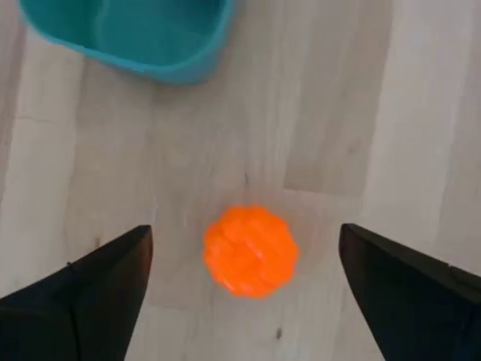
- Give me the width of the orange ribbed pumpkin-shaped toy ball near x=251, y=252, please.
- Roughly 0.053 m.
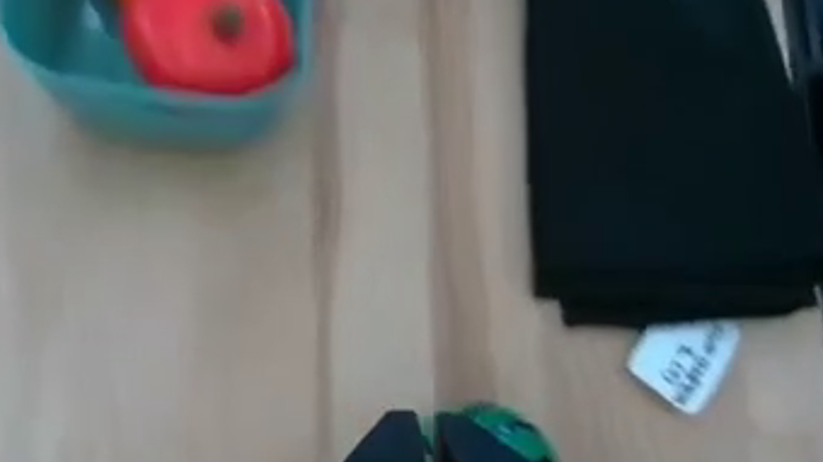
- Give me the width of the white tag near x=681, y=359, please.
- Roughly 0.038 m.
